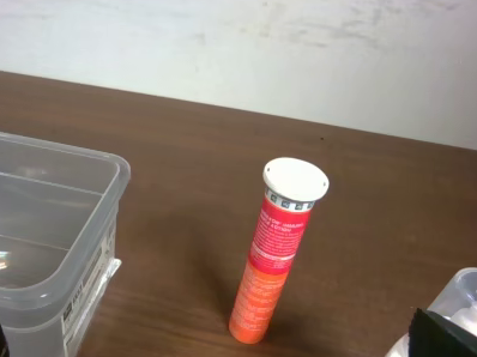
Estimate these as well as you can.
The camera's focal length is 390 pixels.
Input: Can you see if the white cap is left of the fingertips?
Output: no
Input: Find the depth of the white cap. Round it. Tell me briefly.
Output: From the lens, the white cap is about 8 inches away.
